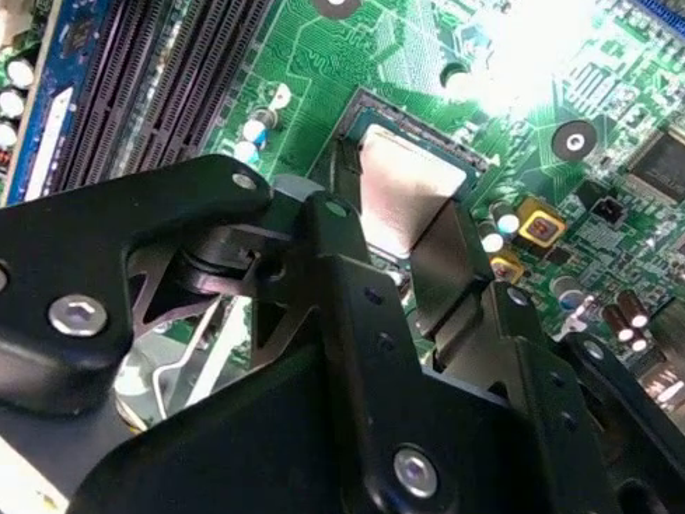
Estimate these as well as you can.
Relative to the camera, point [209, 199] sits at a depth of 10.0 cm.
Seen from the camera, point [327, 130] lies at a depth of 14.9 cm.
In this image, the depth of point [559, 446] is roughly 8.2 cm.
